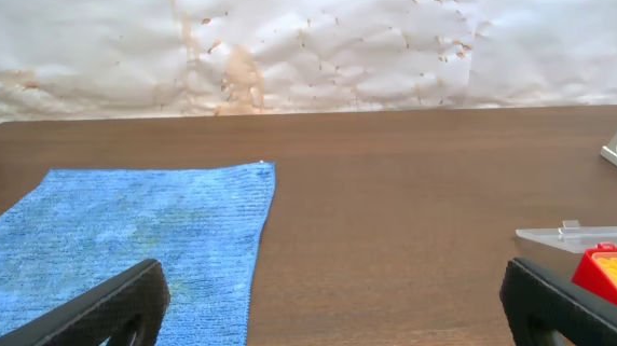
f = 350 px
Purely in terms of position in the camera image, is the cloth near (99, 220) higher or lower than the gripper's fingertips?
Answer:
higher
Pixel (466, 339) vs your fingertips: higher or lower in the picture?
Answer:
lower
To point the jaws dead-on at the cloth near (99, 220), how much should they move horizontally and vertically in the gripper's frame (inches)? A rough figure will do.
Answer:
left 10 inches, then down 6 inches
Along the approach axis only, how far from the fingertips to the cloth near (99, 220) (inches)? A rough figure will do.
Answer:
8 inches
